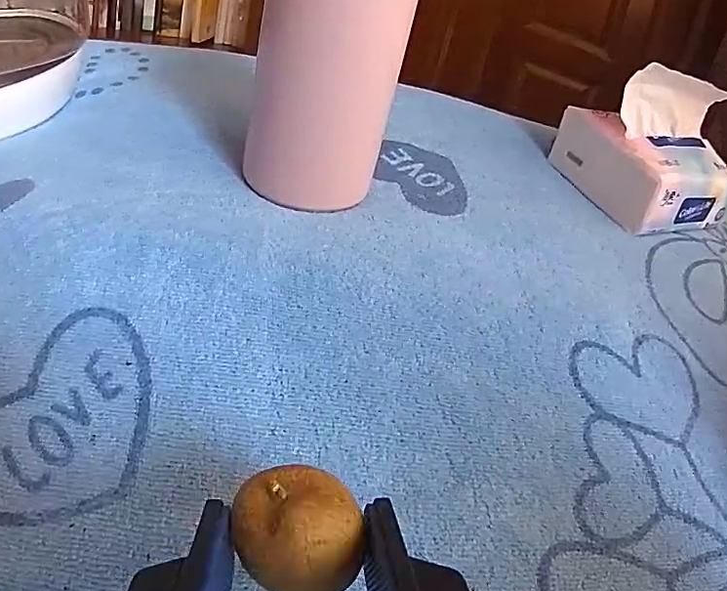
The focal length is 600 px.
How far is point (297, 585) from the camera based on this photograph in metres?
0.10

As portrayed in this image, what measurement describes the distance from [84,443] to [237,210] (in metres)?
0.13

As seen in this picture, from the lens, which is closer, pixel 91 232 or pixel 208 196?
pixel 91 232

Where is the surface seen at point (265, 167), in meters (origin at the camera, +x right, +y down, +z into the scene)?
(-0.043, -0.059, 0.267)

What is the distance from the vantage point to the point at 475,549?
0.16 m

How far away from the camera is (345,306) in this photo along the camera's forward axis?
0.728 ft

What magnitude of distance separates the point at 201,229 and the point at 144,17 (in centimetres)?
102.4

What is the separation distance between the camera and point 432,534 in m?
0.16

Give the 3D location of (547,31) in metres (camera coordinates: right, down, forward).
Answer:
(0.384, -0.542, 1.106)

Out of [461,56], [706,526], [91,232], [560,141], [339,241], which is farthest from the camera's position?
[461,56]

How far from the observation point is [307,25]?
0.736 feet

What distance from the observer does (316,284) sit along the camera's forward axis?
227 mm

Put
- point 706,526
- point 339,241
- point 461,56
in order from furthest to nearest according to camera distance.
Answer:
point 461,56 > point 339,241 > point 706,526

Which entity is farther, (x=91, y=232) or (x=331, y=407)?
(x=91, y=232)

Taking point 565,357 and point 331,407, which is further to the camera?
point 565,357

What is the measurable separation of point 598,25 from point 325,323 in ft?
3.78

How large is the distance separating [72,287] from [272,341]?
73 mm

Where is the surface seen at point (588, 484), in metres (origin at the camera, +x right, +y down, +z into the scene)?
(0.077, 0.061, 0.185)

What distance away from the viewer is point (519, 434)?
195mm

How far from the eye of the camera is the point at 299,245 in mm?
245

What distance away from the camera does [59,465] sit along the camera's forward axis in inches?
5.55

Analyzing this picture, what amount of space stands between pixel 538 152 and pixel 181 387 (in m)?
0.32

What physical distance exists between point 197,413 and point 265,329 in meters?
0.04
